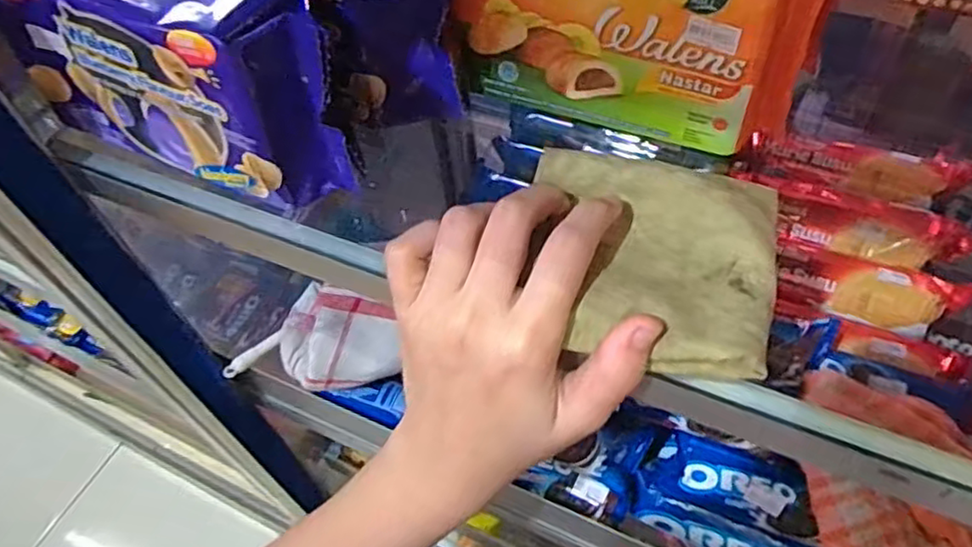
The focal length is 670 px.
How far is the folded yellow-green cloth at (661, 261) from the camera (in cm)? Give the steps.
Opposite edges: (534, 183), (760, 184)
True size ≈ 8.7 cm
Apparent size = sqrt((760 - 534)^2 + (184 - 183)^2) = 226 px
Distance from the camera = focal length * true size / apparent size = 670 * 8.7 / 226 = 25.8 cm
